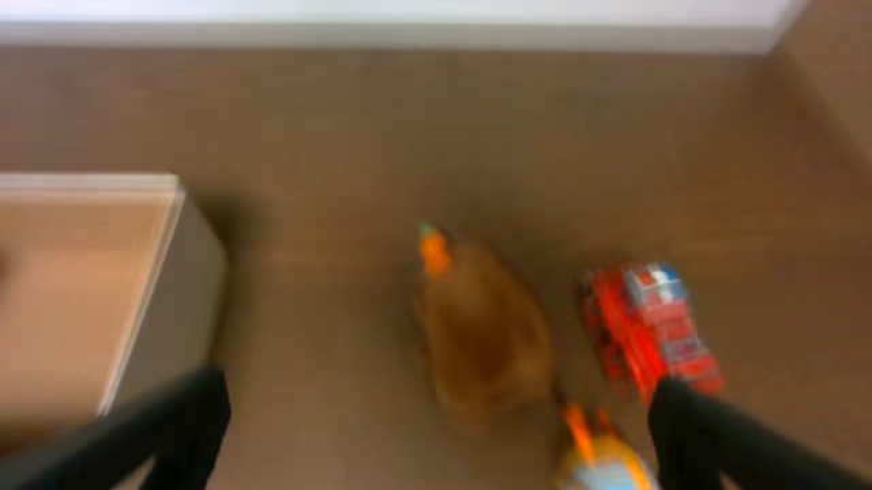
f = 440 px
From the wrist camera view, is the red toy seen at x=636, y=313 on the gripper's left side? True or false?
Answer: false
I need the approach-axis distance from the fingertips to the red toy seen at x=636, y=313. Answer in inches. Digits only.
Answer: 7.5
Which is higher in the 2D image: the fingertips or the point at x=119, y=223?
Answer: the point at x=119, y=223
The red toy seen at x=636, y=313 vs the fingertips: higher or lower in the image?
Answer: higher
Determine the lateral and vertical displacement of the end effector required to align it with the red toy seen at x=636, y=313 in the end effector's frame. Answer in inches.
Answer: right by 5.6; down by 4.0
